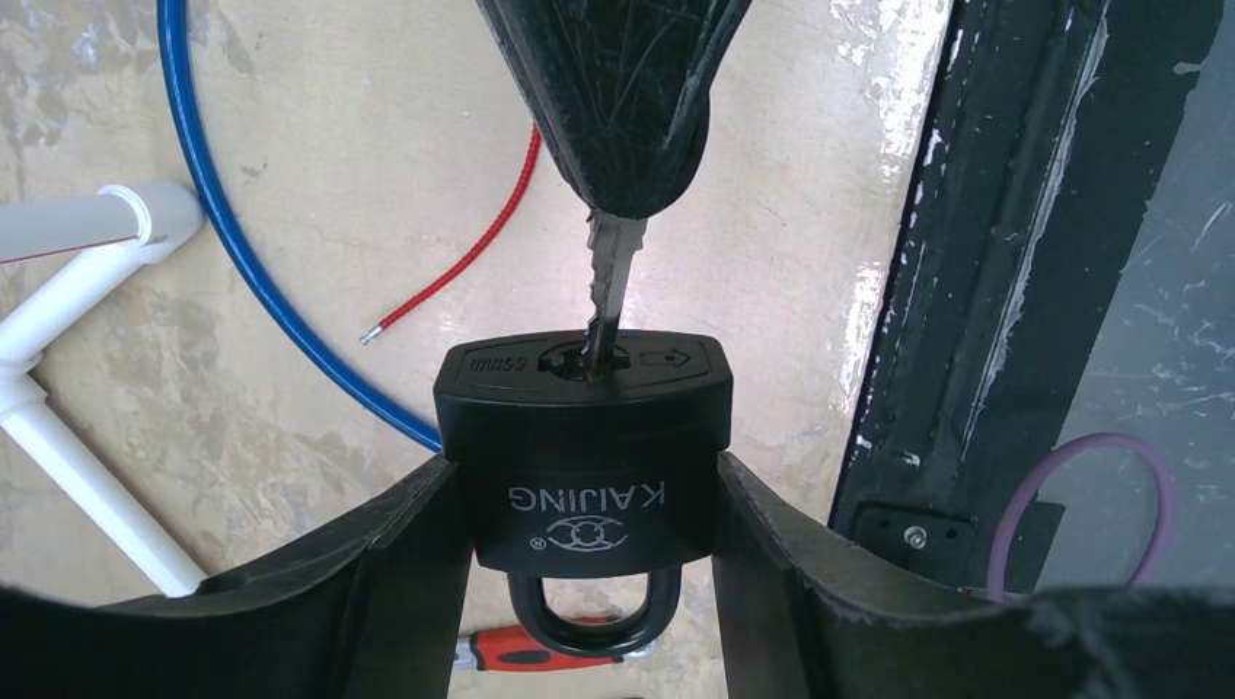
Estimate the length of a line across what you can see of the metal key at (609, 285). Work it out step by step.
True span ≈ 3.0 cm
Edges: (597, 374), (619, 217)
Apparent span = sqrt((619 - 597)^2 + (374 - 217)^2) = 159 px
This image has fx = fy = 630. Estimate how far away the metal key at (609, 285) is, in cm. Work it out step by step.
Depth = focal length * true span / apparent span = 630 * 3.0 / 159 = 11.9 cm
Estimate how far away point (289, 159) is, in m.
0.357
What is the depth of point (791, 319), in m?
0.356
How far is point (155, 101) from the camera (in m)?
0.355
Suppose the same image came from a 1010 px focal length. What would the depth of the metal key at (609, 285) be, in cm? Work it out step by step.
Depth = focal length * true span / apparent span = 1010 * 3.0 / 159 = 19.1 cm
